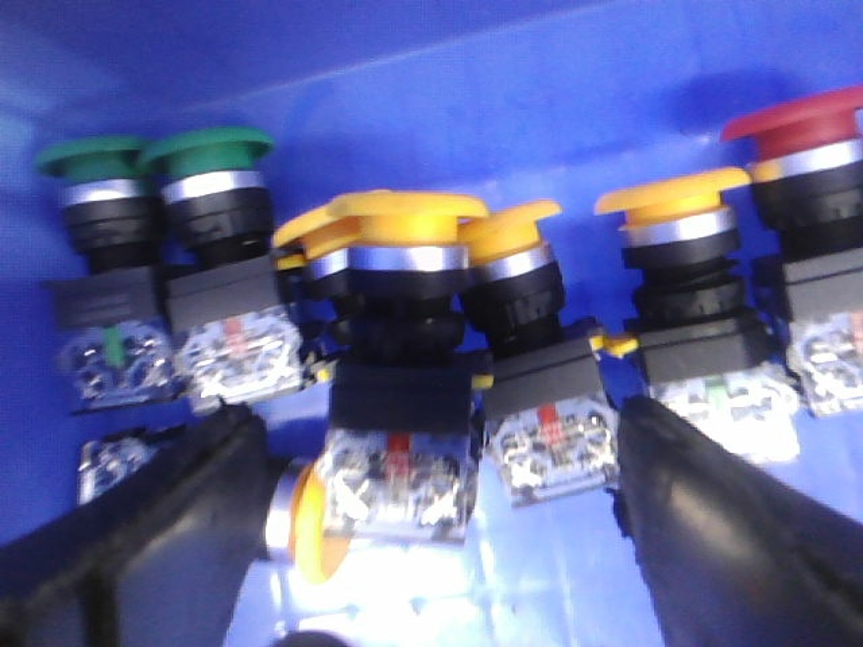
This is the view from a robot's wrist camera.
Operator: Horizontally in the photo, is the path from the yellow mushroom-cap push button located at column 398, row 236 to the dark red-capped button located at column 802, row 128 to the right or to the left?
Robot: right
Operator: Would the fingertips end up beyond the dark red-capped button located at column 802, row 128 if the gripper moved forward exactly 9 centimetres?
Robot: yes
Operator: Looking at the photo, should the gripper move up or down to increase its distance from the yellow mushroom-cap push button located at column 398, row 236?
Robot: down
